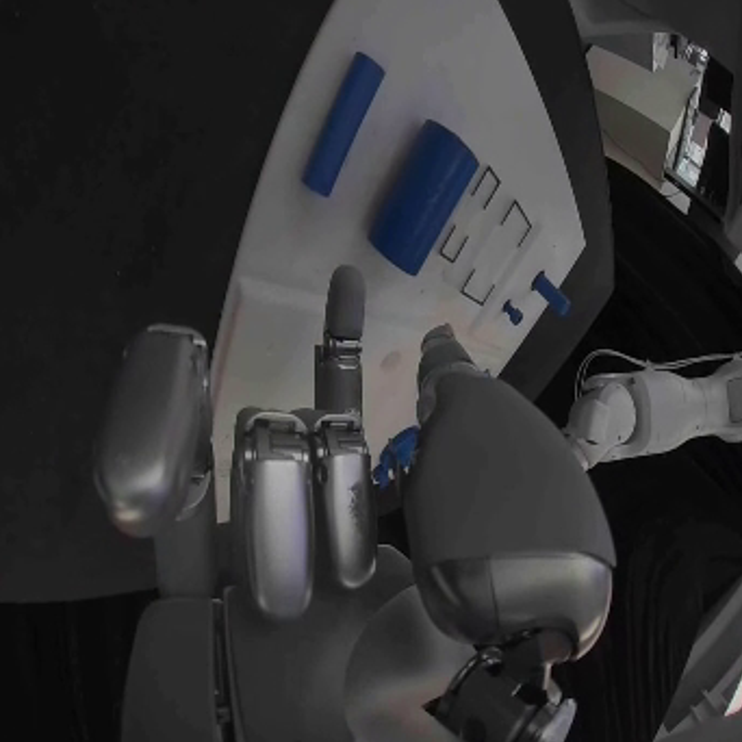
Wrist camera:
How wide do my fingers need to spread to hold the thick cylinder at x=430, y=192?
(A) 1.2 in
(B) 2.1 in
(A)
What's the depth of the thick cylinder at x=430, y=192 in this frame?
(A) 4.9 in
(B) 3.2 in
(A)
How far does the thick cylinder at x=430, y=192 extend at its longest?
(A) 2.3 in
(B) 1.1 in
(A)
